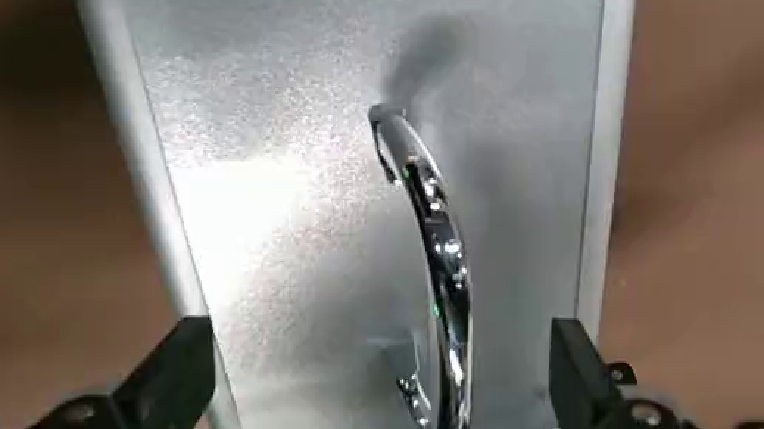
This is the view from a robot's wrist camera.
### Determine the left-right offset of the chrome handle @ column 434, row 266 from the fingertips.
Right: 1.3 cm

